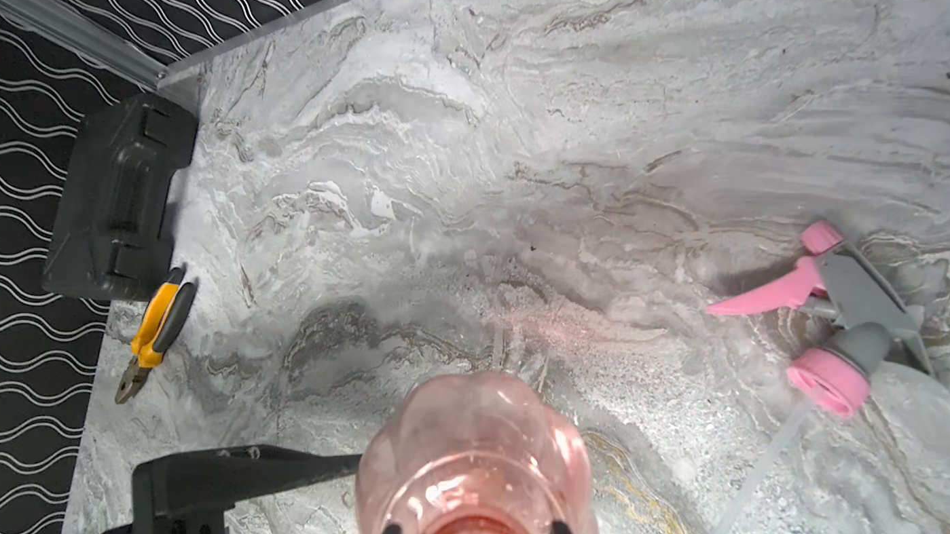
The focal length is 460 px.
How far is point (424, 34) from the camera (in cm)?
42.7
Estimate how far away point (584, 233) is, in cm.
31.5
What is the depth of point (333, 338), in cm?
41.1
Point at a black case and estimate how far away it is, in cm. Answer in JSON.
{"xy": [109, 254], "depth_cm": 51.9}
